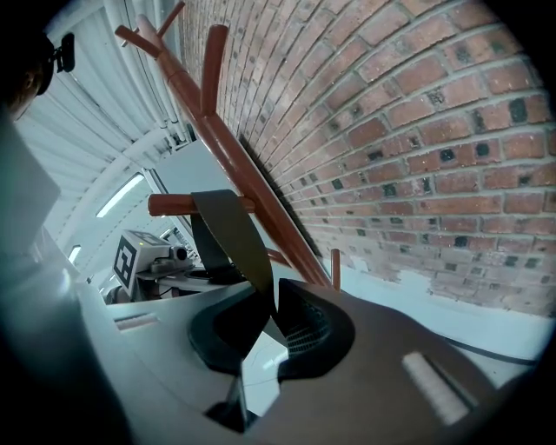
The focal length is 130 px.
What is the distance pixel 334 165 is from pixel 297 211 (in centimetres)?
45.9

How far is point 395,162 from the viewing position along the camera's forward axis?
0.244 metres

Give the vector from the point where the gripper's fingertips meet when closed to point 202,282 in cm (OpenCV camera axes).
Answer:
(-7.5, 1.5, 1.4)

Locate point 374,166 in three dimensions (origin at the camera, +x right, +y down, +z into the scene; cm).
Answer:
(26.3, -14.4, 29.9)

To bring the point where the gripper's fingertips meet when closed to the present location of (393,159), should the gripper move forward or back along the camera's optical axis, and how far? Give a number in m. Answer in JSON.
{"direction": "forward", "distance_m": 0.140}

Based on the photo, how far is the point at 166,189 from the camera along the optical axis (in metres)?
0.525

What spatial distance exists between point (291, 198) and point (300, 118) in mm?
468

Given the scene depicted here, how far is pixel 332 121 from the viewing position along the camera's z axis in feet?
1.006

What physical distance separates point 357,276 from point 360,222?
45.9 cm

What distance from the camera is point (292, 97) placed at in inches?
13.21

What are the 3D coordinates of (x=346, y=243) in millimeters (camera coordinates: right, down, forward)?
(349, 131, 631)

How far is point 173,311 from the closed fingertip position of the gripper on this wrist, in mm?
76

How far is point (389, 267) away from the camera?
45.6 cm

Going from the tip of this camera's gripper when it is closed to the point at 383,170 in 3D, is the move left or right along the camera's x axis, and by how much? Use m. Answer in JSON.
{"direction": "right", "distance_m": 0.288}

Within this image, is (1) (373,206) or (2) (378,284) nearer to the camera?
(1) (373,206)

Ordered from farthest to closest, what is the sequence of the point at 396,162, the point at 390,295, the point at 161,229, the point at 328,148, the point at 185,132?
the point at 161,229 → the point at 185,132 → the point at 390,295 → the point at 328,148 → the point at 396,162

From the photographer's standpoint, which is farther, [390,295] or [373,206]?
[390,295]

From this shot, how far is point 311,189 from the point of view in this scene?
1.934ft

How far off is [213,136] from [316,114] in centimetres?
35.5

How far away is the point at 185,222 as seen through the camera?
57.2 centimetres

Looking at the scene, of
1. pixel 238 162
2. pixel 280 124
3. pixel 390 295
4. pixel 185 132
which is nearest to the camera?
pixel 238 162

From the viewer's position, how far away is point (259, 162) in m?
0.811

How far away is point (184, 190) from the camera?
1.850ft

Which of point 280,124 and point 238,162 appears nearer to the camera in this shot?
point 238,162

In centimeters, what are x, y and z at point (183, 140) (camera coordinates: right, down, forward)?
(-153.8, -126.2, 164.5)

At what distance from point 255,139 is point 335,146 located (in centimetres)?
48.4

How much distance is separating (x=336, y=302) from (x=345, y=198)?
470 mm
